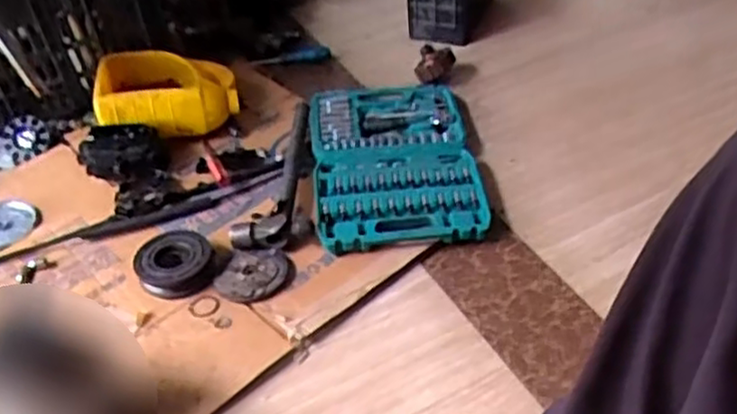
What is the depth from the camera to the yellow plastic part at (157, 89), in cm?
117.7
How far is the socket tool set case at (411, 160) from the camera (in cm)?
112.7
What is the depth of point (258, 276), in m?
0.968
